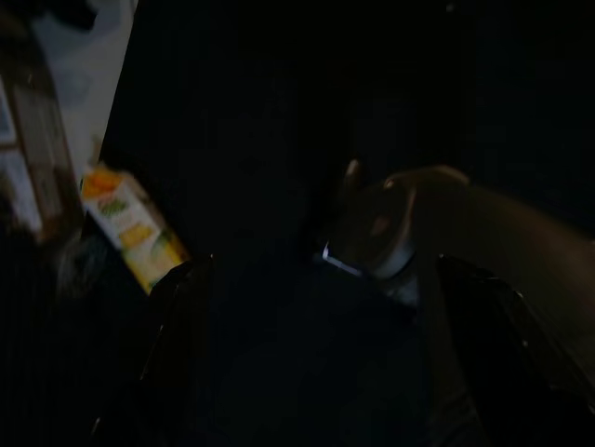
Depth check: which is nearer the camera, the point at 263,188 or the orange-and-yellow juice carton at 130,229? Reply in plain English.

Between the point at 263,188 and the orange-and-yellow juice carton at 130,229, the one that comes first in depth is the orange-and-yellow juice carton at 130,229.

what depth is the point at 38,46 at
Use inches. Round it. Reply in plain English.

The point at 38,46 appears at a camera distance of 21 inches.

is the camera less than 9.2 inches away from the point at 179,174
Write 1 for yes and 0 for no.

0

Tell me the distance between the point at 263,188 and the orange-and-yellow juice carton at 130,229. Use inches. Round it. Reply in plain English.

The point at 263,188 and the orange-and-yellow juice carton at 130,229 are 8 inches apart.

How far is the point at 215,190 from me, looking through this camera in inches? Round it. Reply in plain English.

The depth at the point at 215,190 is 23 inches.

